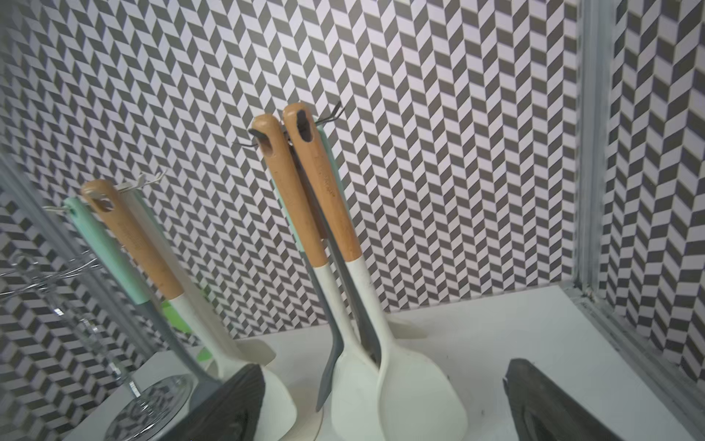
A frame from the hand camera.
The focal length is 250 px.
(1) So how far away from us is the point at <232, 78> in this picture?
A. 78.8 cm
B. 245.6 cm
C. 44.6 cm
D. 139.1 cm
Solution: C
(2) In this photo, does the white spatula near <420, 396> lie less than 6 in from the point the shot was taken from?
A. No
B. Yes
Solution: A
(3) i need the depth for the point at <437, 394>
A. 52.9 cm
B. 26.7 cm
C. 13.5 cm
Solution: B
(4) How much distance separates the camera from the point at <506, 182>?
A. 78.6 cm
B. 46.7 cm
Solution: B
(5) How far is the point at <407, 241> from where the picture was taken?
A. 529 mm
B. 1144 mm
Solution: A
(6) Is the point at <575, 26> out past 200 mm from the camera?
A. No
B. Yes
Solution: B
